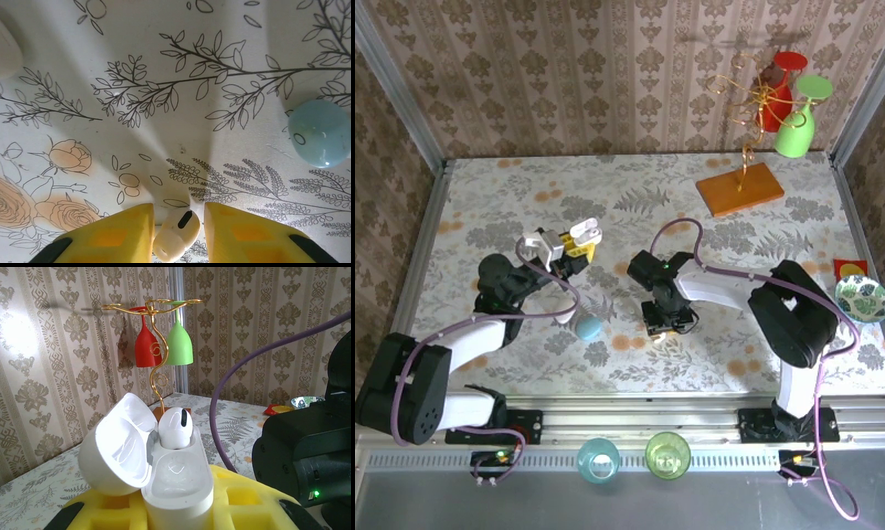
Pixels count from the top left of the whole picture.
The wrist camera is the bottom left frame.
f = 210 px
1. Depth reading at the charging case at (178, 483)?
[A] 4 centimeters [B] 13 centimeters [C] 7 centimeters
C
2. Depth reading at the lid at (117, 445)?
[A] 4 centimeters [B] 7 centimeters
B
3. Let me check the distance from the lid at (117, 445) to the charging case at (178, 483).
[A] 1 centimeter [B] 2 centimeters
B
